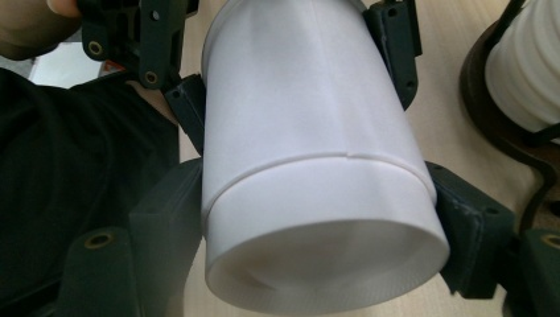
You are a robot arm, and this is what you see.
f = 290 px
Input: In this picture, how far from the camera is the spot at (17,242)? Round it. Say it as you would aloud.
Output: twenty centimetres
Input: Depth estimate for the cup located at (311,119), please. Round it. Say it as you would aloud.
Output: six centimetres
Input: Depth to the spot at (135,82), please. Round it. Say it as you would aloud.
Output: thirty-five centimetres
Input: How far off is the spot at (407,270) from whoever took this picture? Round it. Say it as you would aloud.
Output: seven centimetres
